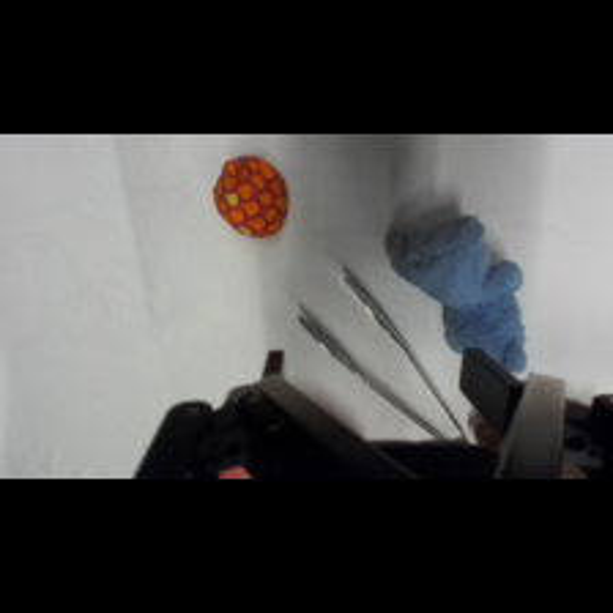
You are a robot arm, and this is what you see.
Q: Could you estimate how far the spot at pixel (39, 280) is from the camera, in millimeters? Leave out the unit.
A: 343
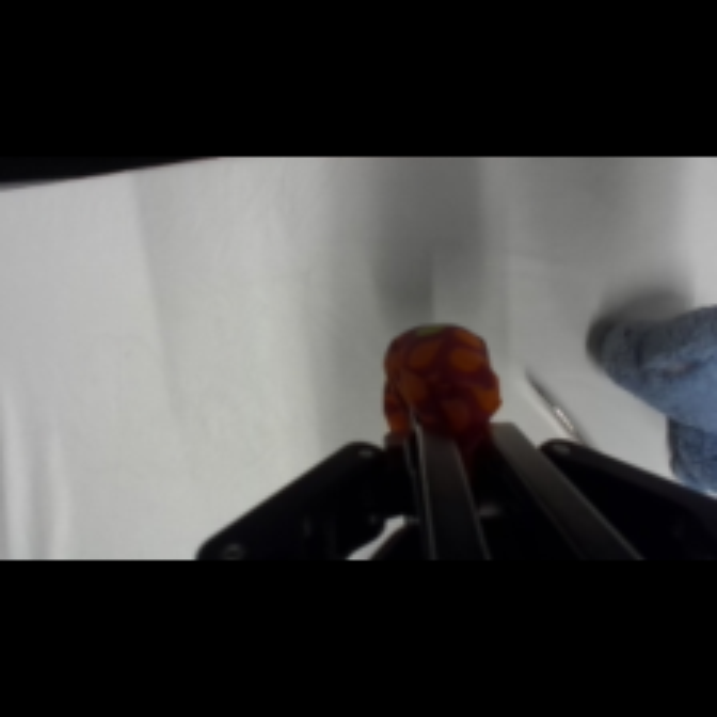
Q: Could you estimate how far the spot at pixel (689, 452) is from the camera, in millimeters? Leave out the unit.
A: 263
